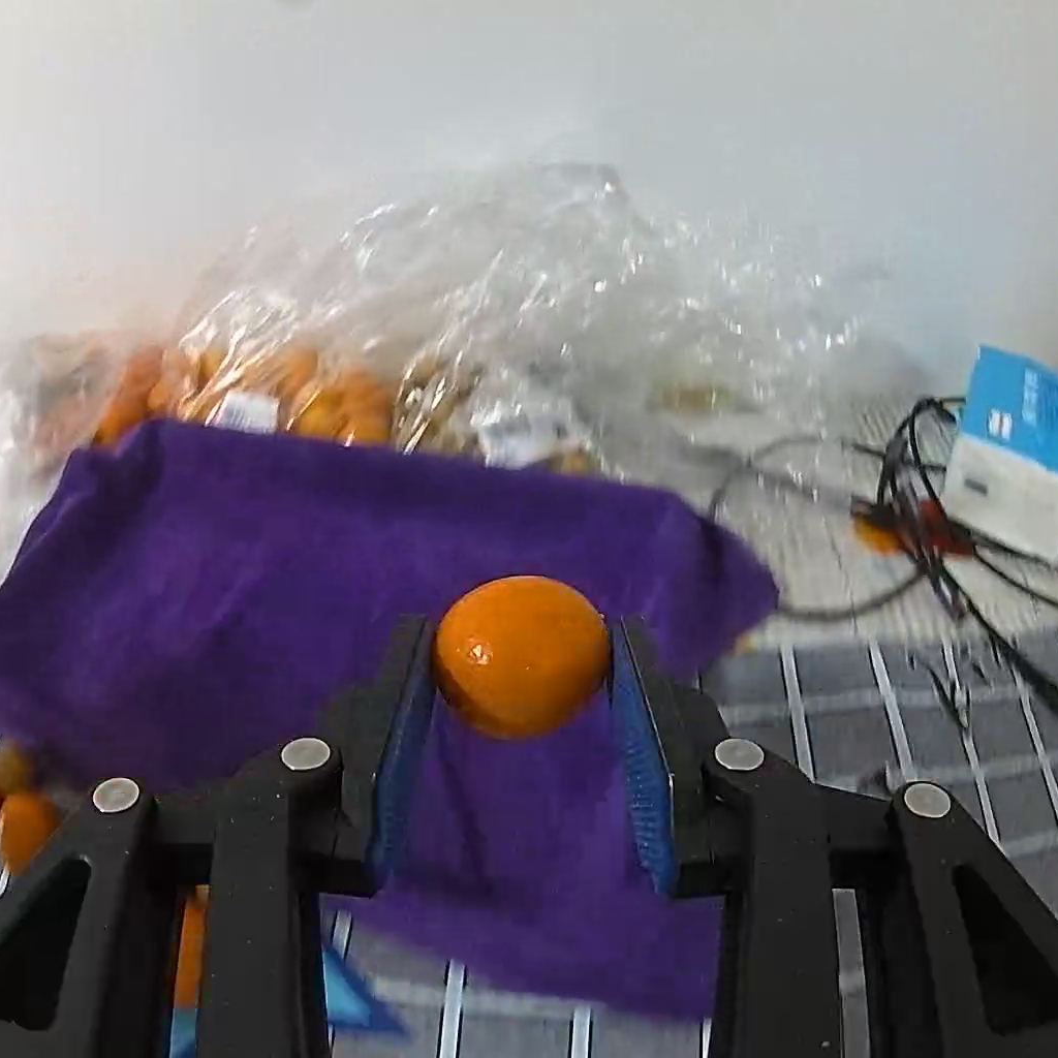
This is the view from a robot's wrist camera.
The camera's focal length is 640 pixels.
**Direction in the image for moving the biggest orange at 523,652 to the blue-and-white box at 1017,484? Answer up or down.**
up

**Which way, left or right, should the biggest orange at 523,652 be dragged across the image to reach the smaller orange at 30,815?**
left

**Answer farther or closer: relative to the camera, which way must the blue-and-white box at 1017,484 move to reach the biggest orange at 523,652?**
closer

